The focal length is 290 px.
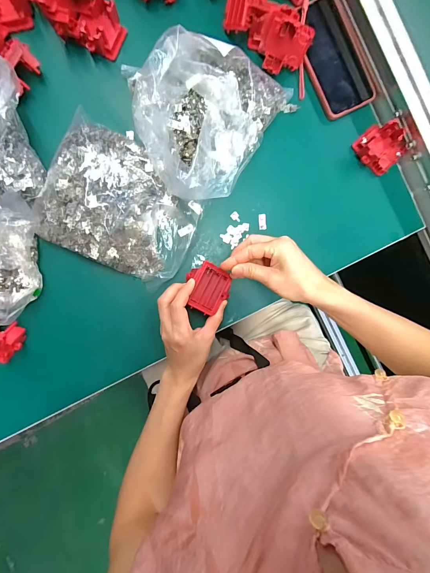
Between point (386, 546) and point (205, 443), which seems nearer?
point (386, 546)

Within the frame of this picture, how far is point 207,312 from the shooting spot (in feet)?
1.322

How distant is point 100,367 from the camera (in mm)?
446

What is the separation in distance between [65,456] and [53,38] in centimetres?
141.0

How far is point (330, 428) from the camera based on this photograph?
0.812 ft

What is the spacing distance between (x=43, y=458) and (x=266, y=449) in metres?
1.315

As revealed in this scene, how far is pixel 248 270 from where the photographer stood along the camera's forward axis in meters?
0.375

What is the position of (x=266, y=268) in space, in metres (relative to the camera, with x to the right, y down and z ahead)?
(0.063, -0.022, 0.363)

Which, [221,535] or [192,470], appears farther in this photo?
[192,470]

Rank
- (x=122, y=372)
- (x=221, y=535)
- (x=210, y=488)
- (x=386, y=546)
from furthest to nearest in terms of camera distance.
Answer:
(x=122, y=372), (x=210, y=488), (x=221, y=535), (x=386, y=546)

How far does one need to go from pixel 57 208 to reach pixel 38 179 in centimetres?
5.2

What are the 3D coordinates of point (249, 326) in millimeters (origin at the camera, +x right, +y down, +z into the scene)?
(65, 79, 565)

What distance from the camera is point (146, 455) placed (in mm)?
388

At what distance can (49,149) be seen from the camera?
411 millimetres

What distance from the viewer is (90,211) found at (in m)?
0.384

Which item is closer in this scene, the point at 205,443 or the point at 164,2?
the point at 205,443

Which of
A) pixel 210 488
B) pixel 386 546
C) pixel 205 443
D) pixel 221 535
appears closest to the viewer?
pixel 386 546

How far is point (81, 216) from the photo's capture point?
381 millimetres

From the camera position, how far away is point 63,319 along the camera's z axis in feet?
1.436

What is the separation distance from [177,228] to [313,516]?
361 millimetres

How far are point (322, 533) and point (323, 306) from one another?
0.225 metres

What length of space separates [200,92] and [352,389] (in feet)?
1.355

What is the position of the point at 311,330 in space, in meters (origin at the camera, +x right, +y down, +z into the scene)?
(0.184, 0.084, 0.560)
